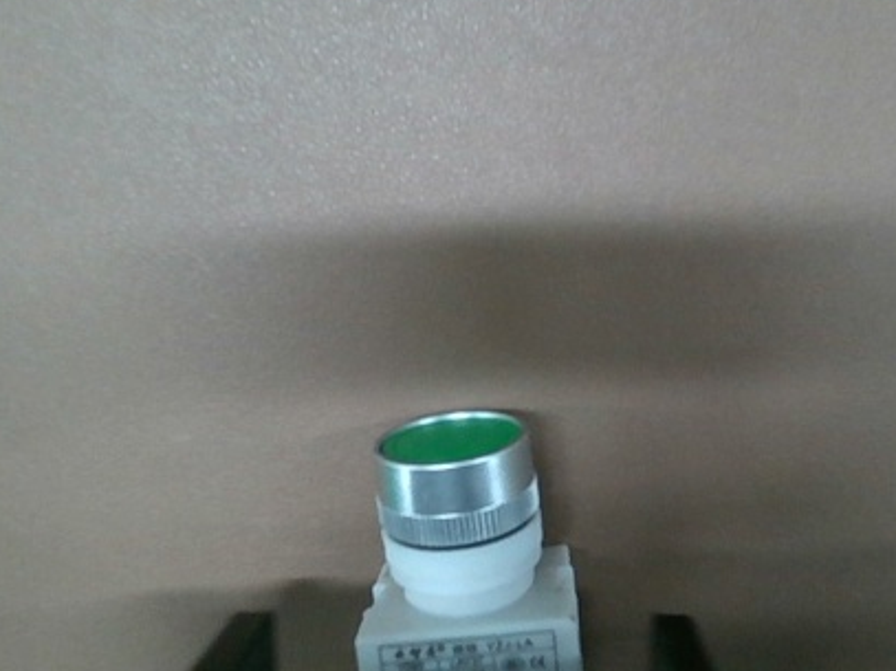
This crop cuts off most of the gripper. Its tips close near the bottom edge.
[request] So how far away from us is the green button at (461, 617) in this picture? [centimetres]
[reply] 14.2 centimetres
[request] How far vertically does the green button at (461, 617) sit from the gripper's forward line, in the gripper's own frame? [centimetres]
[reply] 1.6 centimetres up
